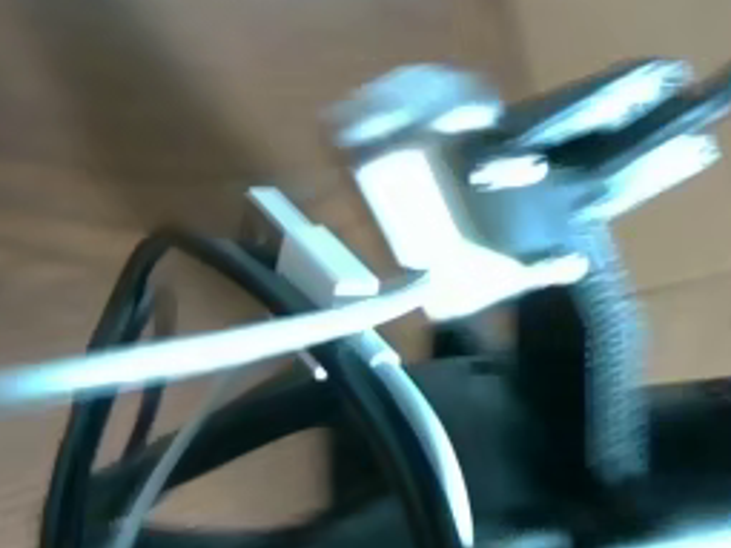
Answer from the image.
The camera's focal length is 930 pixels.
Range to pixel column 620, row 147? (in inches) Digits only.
6.2

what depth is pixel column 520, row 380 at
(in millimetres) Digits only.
183

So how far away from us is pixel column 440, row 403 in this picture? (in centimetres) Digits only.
17.5

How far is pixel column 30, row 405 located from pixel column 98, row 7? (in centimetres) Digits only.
19.8

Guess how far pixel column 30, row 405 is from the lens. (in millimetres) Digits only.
376

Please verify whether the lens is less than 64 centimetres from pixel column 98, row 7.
Yes.

